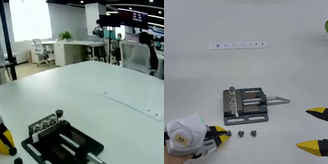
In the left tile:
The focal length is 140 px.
- Compare the depth of the spot at pixel (77, 15) and the spot at pixel (21, 158). Which is farther?
- the spot at pixel (77, 15)
- If you measured straight from the spot at pixel (57, 127) to the vise near (64, 146) with a ruler, what would you get (inches)? A rough figure will do.
- 2 inches
- Does the vise near (64, 146) appear closer to the camera than the spot at pixel (56, 29) in this picture? (Y/N)
- Y
- What depth would a depth sensor at the camera report for the spot at pixel (100, 119) (inches)? A rough figure will do.
- 17 inches
- How far is the spot at pixel (39, 77) from me, looking through this camera (inches)? A rough figure will do.
- 32 inches
- How distant is the spot at pixel (39, 77) from the spot at pixel (100, 119) (inches)? A rough figure will do.
- 20 inches
- Which of these two is further from the camera: the spot at pixel (57, 127), the spot at pixel (88, 124)?
- the spot at pixel (88, 124)
